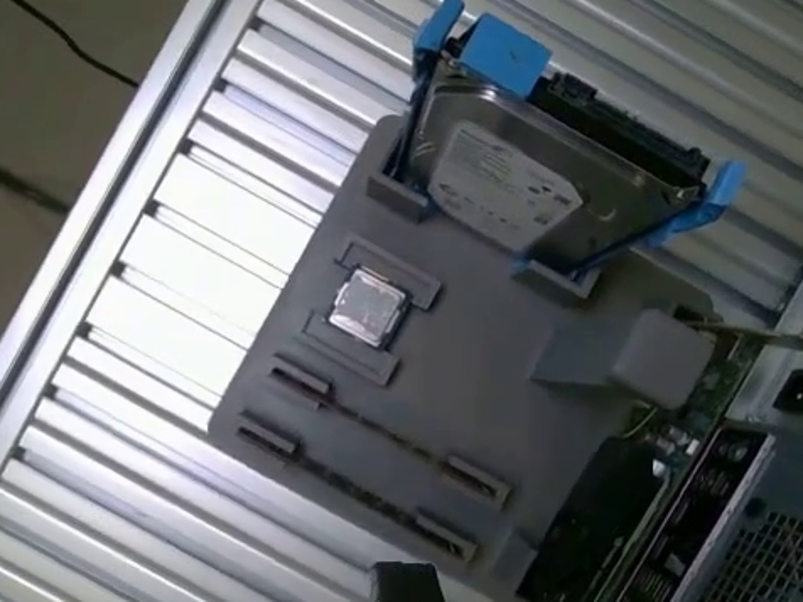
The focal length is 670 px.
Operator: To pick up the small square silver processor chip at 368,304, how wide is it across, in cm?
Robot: 3.5 centimeters
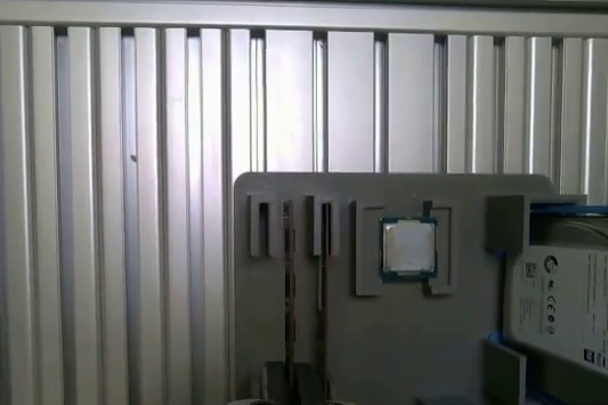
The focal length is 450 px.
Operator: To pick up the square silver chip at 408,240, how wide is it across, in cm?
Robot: 3.3 centimeters
